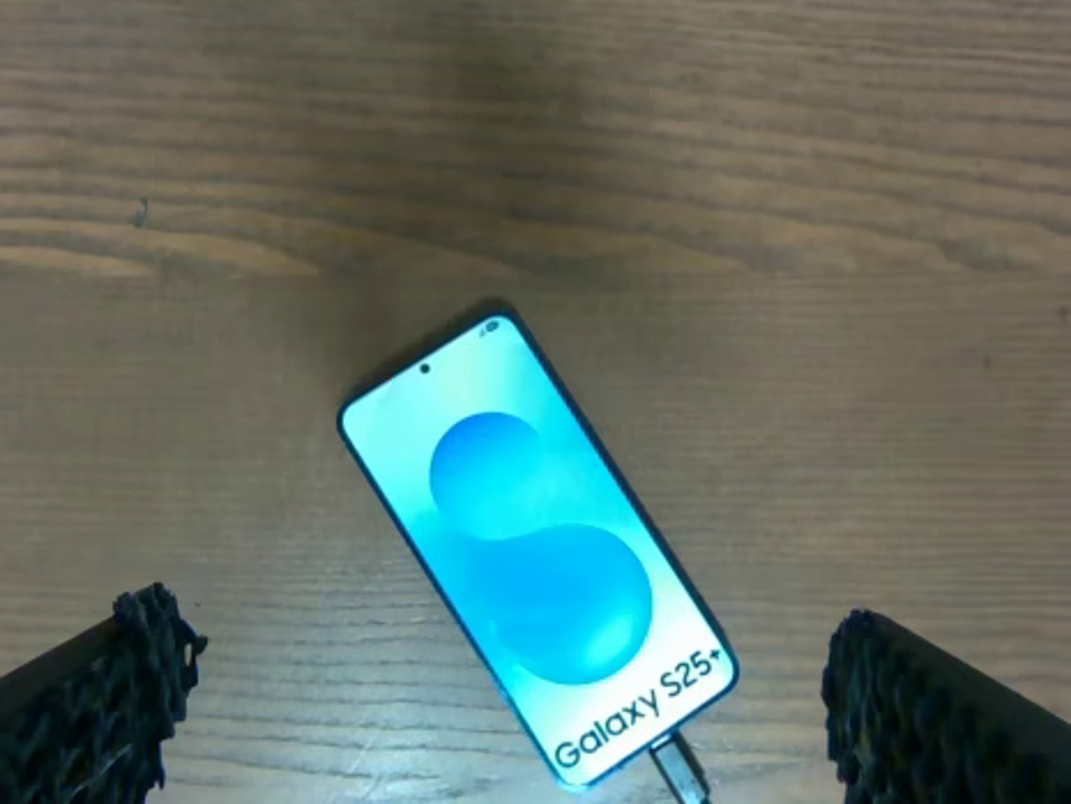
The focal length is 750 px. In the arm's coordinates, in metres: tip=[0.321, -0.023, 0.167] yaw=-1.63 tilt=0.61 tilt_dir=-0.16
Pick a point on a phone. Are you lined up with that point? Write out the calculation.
Phone: pixel (576, 607)
Spot straight below the gripper: (472, 557)
Offset right in the image ≈ 0.036 m
Offset up in the image ≈ -0.016 m
Image right, in the arm's axes = (cos(yaw), sin(yaw)) = (cos(-1.63), sin(-1.63)) = (-0.059, -0.998)
Image up, in the arm's axes = (-sin(yaw), cos(yaw)) = (0.998, -0.059)
Move = offset right × image right + offset up × image up = 0.036 × (-0.059, -0.998) + (-0.016) × (0.998, -0.059) = (-0.018, -0.035) m
New position = tip + move = (0.321, -0.023) + (-0.018, -0.035) = (0.303, -0.058) m
Length of the move = √((-0.018)² + (-0.035)²) = 0.039 m
Lined up (within 0.02 m)? 0.039 ≥ 0.02, so no
